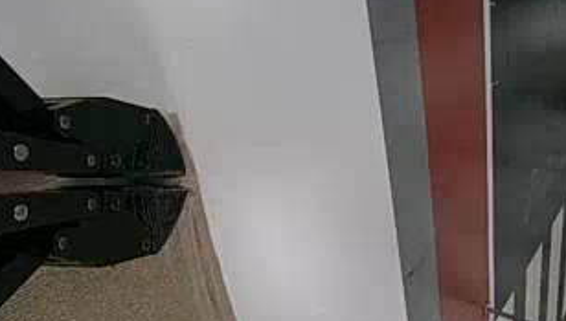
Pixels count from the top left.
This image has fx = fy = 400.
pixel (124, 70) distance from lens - 22.0 centimeters
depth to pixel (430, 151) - 213.6 centimeters
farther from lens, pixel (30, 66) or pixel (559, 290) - Pixel (559, 290)
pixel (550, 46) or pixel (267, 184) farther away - Pixel (550, 46)
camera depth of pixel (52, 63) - 19.8 centimeters
